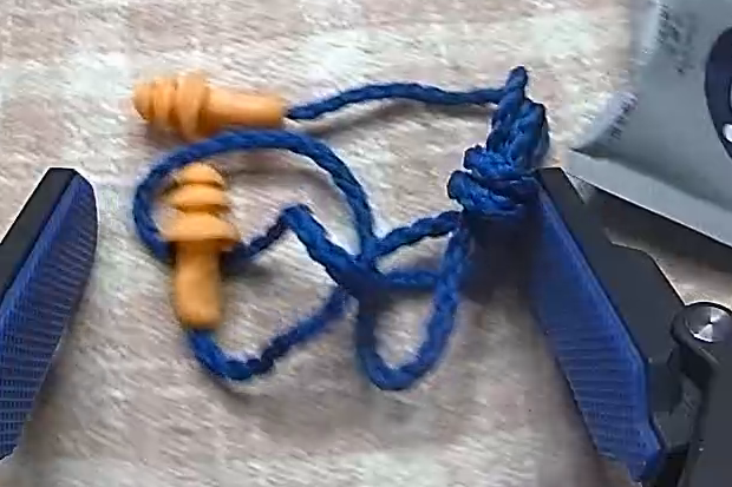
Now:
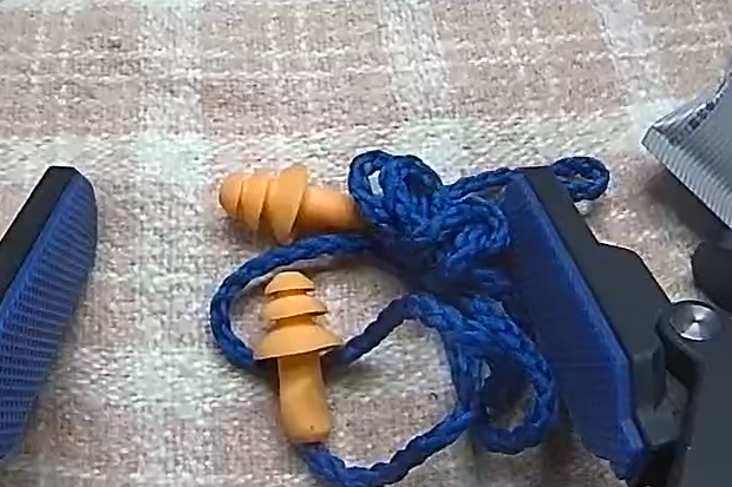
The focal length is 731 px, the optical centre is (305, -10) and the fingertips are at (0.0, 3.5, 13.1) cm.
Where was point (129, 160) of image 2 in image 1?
[61, 79]
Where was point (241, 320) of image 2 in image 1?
[156, 214]
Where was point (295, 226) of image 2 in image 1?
[200, 122]
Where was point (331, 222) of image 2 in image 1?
[235, 119]
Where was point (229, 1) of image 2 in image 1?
out of view
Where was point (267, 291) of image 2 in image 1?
[176, 182]
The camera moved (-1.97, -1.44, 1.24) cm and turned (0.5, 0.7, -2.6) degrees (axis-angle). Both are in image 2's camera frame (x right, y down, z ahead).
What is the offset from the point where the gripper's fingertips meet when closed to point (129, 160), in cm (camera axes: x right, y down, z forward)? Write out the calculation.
Same point in image 1: (61, 79)
Lens distortion: small
Corrected for the turn = (61, 79) rotated by (-0.5, -0.7, 2.6) degrees = (47, 74)
Disparity in y = 74 - 160 = -86 px
Pixels from centre = 74 - (-10) = 84 px
Depth = (focal length * move down - pixels from centre * move ahead) / disparity = (731 * (-1.44) - 84 * 1.24) / (-86) = (-1052.64 - 104.16) / (-86) = -1156.8 / (-86) = 13.5 cm
Right of the camera ≈ -3.4 cm
Down from the camera ≈ 3.3 cm
From the fingertips = (right, down, depth) - fingertips = (-3.4, 3.3, 13.5) - (0.0, 3.5, 13.1) = (-3.4, -0.2, 0.4) cm
Between the fingers? maybe
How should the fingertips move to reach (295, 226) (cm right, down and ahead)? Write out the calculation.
Same point in image 1: (200, 122)
Lens distortion: small
Corrected for the turn = (200, 122) rotated by (-0.5, -0.7, 2.6) degrees = (185, 124)
Disparity in x = 185 - 295 = -110 px
Pixels from centre = 185 - 305 = -120 px
Depth = (focal length * move right - pixels from centre * move ahead) / disparity = (731 * (-1.97) - (-120) * 1.24) / (-110) = (-1440.07 - (-148.8)) / (-110) = -1291.27 / (-110) = 11.7 cm
Right of the camera = (x - centre x) * depth / focal length = (295 - 305) * 11.7 / 731 = -0.2 cm
Down from the camera = (y - centre y) * depth / focal length = (226 - (-10)) * 11.7 / 731 = 3.8 cm
From the fingertips = (right, down, depth) - fingertips = (-0.2, 3.8, 11.7) - (0.0, 3.5, 13.1) = (-0.2, 0.3, -1.4) cm
Between the fingers? yes
